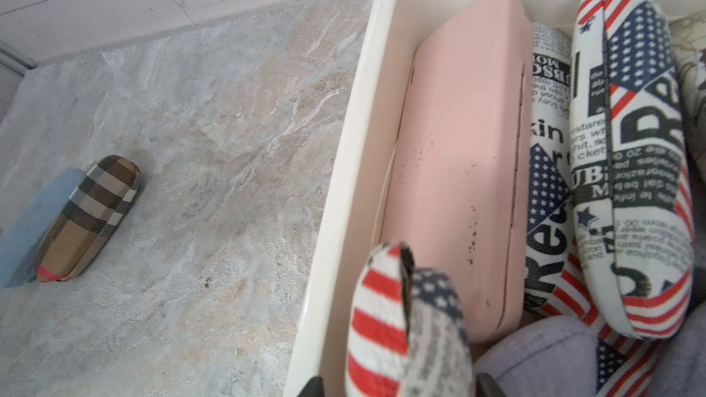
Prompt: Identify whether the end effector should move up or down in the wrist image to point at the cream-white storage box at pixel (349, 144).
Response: up

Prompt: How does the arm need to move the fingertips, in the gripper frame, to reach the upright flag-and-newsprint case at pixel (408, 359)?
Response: right: 0.2 centimeters / up: 2.9 centimeters / back: 1.4 centimeters

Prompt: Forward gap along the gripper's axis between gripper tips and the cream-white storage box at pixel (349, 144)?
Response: roughly 8.4 centimeters

